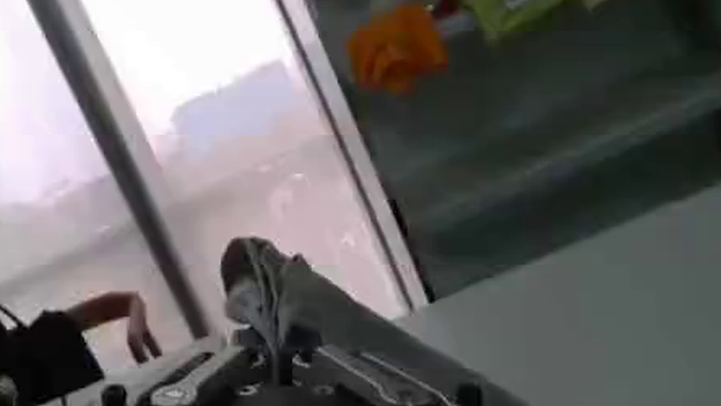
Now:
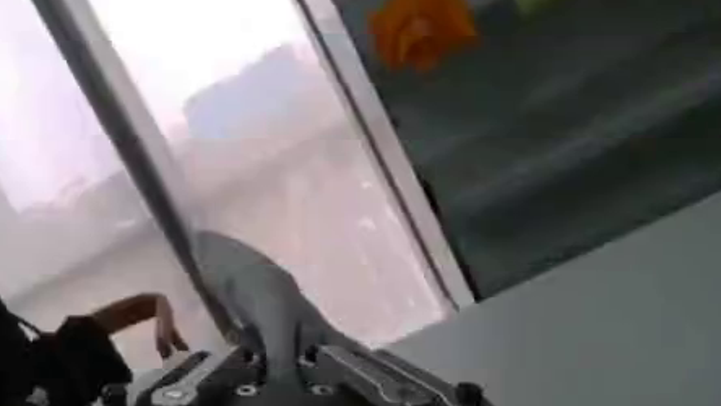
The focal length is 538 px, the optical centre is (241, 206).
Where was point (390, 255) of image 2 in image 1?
[361, 268]
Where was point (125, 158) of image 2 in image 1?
[109, 160]
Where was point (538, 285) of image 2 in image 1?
[480, 293]
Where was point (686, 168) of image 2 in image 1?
[639, 199]
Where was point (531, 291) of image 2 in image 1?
[473, 299]
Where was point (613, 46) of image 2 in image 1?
[577, 80]
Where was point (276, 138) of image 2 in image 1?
[257, 149]
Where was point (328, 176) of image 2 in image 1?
[305, 188]
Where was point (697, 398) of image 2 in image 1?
[594, 390]
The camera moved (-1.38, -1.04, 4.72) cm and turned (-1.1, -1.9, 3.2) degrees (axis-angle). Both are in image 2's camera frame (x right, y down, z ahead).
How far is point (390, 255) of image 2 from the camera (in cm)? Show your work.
Same point in image 1: (361, 268)
Lens distortion: small
Corrected for the turn = (361, 268) rotated by (1.1, 1.9, -3.2) degrees = (383, 251)
Shift in x = 383 - 390 = -7 px, too small to triangulate
Depth by eye ≈ 171.9 cm
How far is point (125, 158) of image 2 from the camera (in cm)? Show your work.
Same point in image 1: (109, 160)
Lens distortion: small
Corrected for the turn = (109, 160) rotated by (1.1, 1.9, -3.2) degrees = (125, 157)
Shift in y = 157 - 158 = -1 px, too small to triangulate
Depth by eye ≈ 178.0 cm
